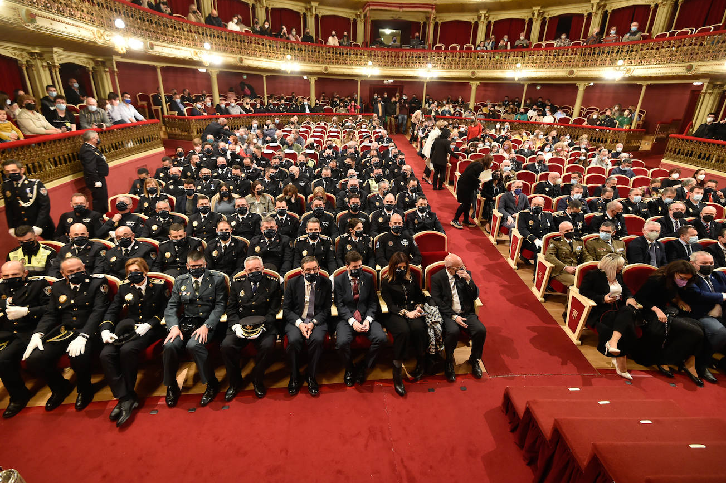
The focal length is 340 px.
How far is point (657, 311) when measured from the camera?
3380 millimetres

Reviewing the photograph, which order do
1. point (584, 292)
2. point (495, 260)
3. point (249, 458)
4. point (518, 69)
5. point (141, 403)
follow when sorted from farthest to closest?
1. point (518, 69)
2. point (495, 260)
3. point (584, 292)
4. point (141, 403)
5. point (249, 458)

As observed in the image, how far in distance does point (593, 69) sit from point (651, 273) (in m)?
12.8

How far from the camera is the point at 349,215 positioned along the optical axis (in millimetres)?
5369

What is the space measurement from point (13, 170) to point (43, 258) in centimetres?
127

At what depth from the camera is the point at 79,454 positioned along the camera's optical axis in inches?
105

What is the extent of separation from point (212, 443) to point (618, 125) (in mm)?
15115

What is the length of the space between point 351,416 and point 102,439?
2.00m

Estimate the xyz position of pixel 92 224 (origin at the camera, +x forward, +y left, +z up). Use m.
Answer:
(4.75, 3.68, 0.24)

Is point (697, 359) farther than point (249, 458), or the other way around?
point (697, 359)

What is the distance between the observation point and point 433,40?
1949 cm

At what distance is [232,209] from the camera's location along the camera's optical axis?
568 centimetres

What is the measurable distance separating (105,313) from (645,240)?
6220mm

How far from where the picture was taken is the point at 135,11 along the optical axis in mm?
9480

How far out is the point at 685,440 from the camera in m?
1.99

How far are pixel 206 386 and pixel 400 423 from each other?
1872mm

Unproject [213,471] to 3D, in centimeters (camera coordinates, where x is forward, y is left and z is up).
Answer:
(255, 110, -168)

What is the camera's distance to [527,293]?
480cm

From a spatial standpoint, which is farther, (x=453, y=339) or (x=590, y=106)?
(x=590, y=106)

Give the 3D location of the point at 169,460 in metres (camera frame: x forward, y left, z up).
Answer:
(2.63, 1.46, -1.65)

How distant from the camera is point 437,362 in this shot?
3466 millimetres

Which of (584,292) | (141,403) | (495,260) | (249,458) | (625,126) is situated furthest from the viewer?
(625,126)

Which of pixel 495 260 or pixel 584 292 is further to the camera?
pixel 495 260
